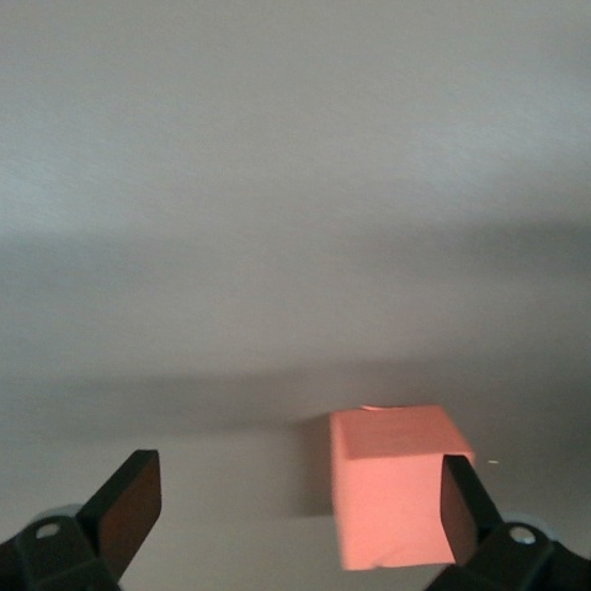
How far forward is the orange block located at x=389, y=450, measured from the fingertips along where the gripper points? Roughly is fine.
6 centimeters
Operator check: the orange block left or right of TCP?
right
